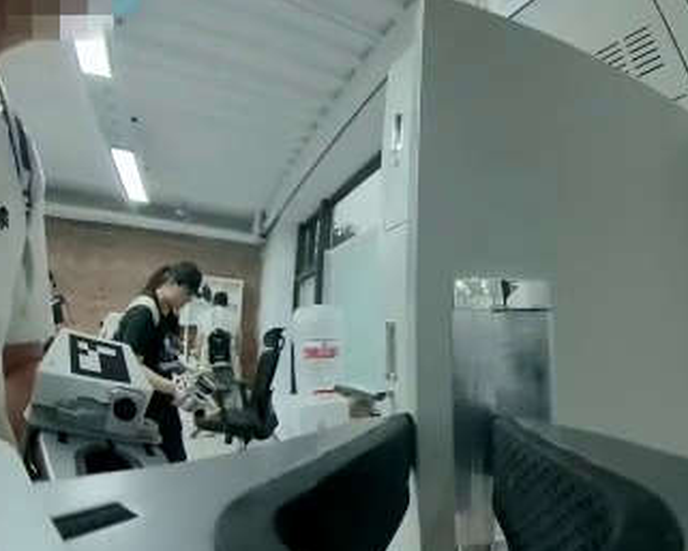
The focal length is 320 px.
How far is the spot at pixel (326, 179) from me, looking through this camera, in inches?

121.3 in

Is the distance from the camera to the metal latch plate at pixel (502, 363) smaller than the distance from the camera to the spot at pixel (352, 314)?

yes

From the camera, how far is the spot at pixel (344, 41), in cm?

178.2 cm

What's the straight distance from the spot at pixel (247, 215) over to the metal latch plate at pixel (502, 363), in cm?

493.1 cm

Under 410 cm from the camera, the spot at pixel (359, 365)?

yes

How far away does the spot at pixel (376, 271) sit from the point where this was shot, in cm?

235.0 cm

